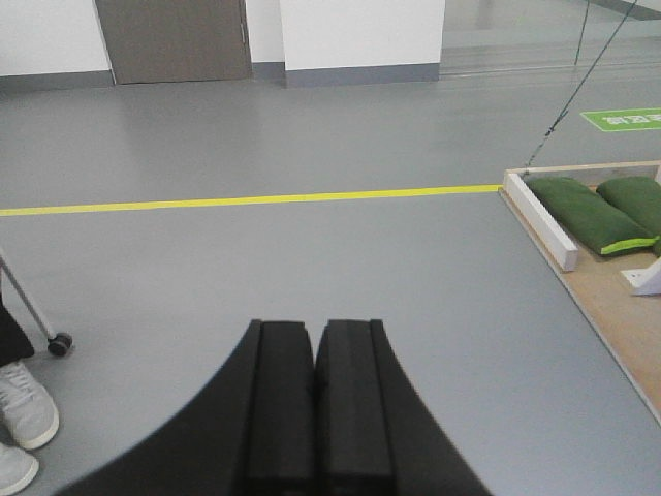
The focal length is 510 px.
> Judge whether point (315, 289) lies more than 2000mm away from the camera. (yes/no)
no
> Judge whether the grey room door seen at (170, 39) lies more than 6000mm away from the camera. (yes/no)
no
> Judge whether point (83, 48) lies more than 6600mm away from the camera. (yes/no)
no
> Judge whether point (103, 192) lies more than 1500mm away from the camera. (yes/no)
yes
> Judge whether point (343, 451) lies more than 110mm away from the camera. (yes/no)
no
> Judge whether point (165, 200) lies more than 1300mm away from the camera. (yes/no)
yes
